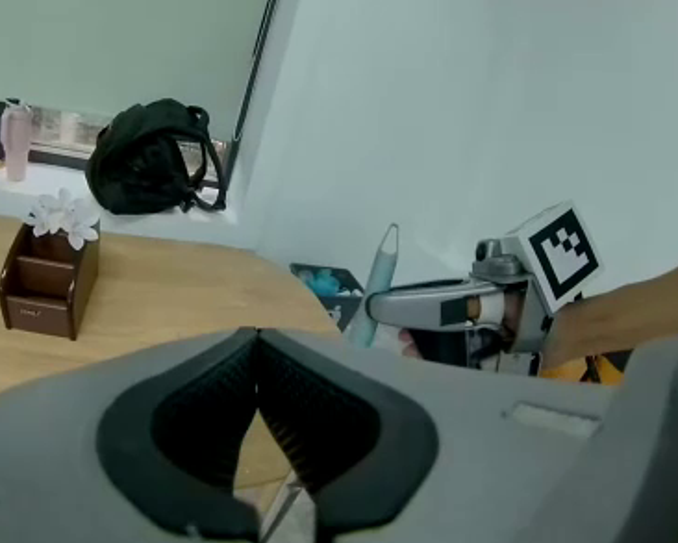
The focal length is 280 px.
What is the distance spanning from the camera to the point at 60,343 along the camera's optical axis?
0.823 feet

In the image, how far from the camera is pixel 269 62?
73.4 centimetres

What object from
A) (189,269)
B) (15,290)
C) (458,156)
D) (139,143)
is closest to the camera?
(15,290)

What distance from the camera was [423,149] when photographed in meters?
1.134

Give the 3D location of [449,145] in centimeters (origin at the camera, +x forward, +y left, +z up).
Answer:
(121.1, -52.5, 53.6)

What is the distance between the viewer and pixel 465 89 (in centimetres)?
109.8

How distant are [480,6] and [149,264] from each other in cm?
161.2

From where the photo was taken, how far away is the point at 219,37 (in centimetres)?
67.4

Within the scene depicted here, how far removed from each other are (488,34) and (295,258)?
135.7 centimetres

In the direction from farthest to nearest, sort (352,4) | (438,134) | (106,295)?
(438,134), (352,4), (106,295)

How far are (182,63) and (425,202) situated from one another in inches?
46.45

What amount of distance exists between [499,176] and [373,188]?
651 millimetres

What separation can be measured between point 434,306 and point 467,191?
137.5cm

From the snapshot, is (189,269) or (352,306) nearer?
(189,269)

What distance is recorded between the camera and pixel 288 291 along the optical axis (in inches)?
23.07

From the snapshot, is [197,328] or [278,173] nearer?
[197,328]

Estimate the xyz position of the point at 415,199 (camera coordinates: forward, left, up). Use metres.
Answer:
(1.267, -0.353, 0.310)

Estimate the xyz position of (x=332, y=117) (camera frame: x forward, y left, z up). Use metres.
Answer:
(0.843, 0.000, 0.498)

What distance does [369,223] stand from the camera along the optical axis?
1193 millimetres

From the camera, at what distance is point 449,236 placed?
1512mm

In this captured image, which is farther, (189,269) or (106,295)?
(189,269)

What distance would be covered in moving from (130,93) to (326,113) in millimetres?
685

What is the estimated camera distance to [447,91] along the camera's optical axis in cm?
104.5
